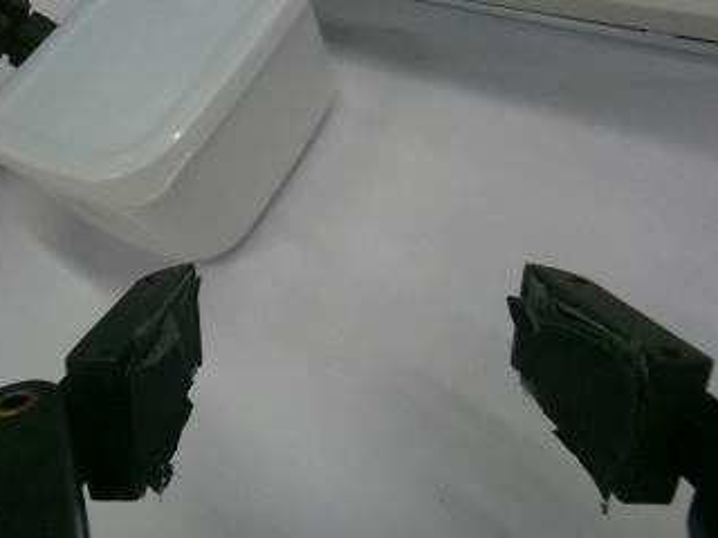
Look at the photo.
shallower of the spot at pixel 292,377 and the spot at pixel 384,182 - the spot at pixel 292,377
the spot at pixel 409,23 camera distance - 249 mm
the spot at pixel 357,256 depth (from camera) - 189 mm
